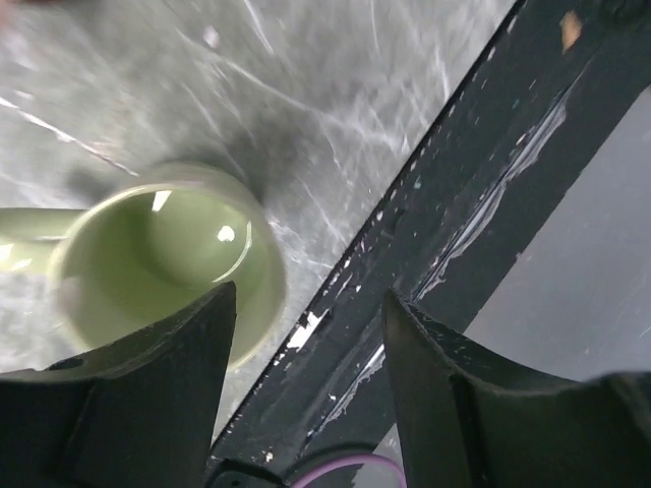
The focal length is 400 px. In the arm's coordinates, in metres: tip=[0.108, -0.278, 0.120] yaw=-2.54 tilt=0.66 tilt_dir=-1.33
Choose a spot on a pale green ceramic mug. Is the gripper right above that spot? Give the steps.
Pale green ceramic mug: at (125, 261)
Where the gripper would land: (271, 229)
Error right in the picture ≈ -0.080 m
Error up in the picture ≈ -0.007 m
Picture right, in the arm's axes = (cos(yaw), sin(yaw)) = (cos(-2.54), sin(-2.54)) = (-0.824, -0.566)
Picture up, in the arm's axes = (-sin(yaw), cos(yaw)) = (0.566, -0.824)
Move = error right · picture right + error up · picture up = -0.080 · (-0.824, -0.566) + (-0.007) · (0.566, -0.824) = (0.062, 0.051) m
New position = tip + move = (0.108, -0.278) + (0.062, 0.051) = (0.170, -0.227) m
Distance to move = √(0.062² + 0.051²) = 0.080 m
Lined up (within 0.02 m)? 0.080 ≥ 0.02, so no
